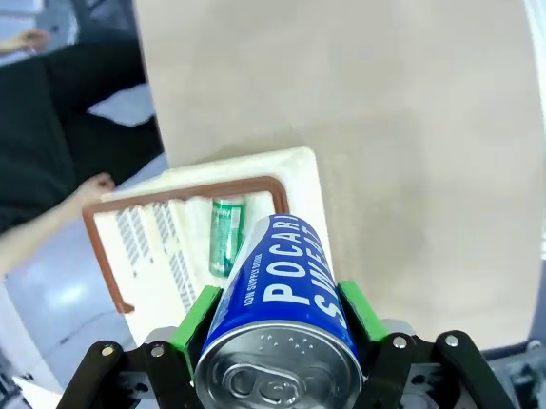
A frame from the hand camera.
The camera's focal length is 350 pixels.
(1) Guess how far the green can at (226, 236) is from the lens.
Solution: Roughly 0.508 m.
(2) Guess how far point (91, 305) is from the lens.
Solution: Roughly 2.000 m.
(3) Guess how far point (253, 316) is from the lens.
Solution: Roughly 0.099 m.
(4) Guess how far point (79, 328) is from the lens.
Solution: Roughly 2.127 m.
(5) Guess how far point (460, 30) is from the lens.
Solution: Roughly 0.379 m.
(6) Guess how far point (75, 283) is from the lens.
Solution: Roughly 1.983 m.
